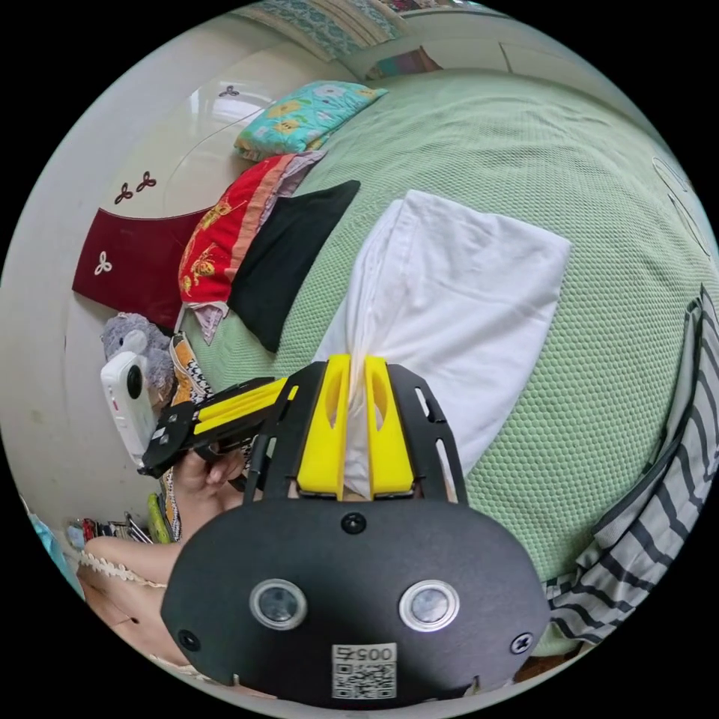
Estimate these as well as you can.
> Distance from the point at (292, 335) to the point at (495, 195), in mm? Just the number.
327
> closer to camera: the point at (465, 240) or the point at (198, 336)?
point at (465, 240)
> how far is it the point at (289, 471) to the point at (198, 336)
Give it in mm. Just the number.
672
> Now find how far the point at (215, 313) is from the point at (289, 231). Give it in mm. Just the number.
302
